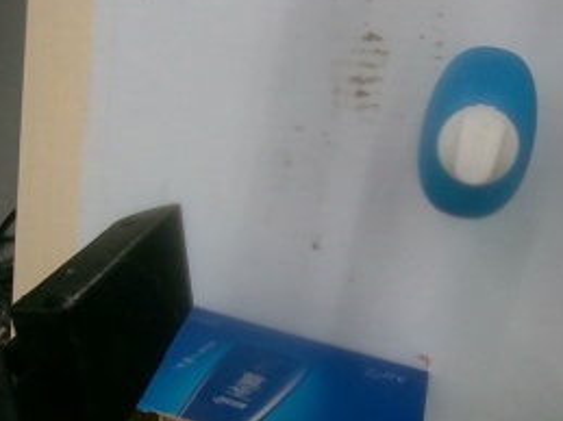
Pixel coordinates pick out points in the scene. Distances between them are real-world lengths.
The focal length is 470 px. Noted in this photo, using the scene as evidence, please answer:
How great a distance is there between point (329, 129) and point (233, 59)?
10.5 cm

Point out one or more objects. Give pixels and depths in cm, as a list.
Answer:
- box (298, 398): 33.0 cm
- bottle (479, 133): 18.2 cm

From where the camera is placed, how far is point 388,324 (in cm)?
39.9

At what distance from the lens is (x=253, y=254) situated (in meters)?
0.435

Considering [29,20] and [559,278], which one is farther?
[29,20]

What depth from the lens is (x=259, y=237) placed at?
431mm

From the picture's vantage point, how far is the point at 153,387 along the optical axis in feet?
1.041

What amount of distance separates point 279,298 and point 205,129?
16.7cm

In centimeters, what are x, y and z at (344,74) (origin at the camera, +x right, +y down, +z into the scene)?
(5.3, -11.3, 38.8)

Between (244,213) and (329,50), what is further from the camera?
(244,213)

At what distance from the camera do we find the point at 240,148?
42.7 cm

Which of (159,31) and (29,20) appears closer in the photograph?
(159,31)

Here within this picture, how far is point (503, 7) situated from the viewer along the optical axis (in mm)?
341

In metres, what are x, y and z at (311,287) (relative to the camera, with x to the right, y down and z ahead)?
(0.028, 0.068, 0.419)

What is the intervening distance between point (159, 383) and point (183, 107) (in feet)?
0.784

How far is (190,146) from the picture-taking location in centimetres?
44.4

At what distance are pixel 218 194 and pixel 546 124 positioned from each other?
282 mm

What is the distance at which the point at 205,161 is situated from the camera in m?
0.440
